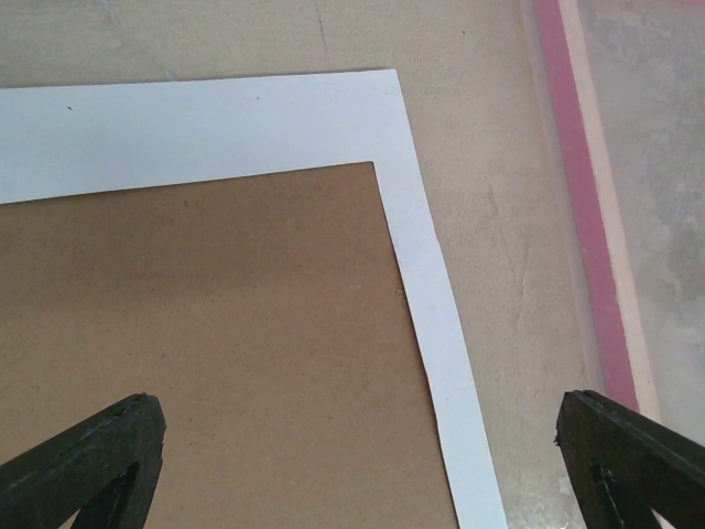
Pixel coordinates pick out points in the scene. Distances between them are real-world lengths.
[request] distance between the point at (x=225, y=274) and the point at (x=438, y=21)?
[reply] roughly 0.195 m
[request] What's the distance to the point at (x=524, y=153) from the camera position?
[reply] roughly 0.256 m
[request] Depth estimate for the point at (x=225, y=274), please.
[reply] roughly 0.194 m
[request] Estimate how far from the lens the point at (x=464, y=475) is.
[reply] roughly 0.209 m
[request] From the camera, how far is the point at (x=438, y=21)?
[reply] roughly 0.255 m
[request] Compute the depth of the point at (x=26, y=245) in camera coordinates.
[reply] roughly 0.175 m
[request] In this picture, how far from the camera is the point at (x=42, y=154)?
[reply] roughly 0.182 m
[request] From this vantage point, how far off is the point at (x=261, y=457)?
[reply] roughly 0.186 m
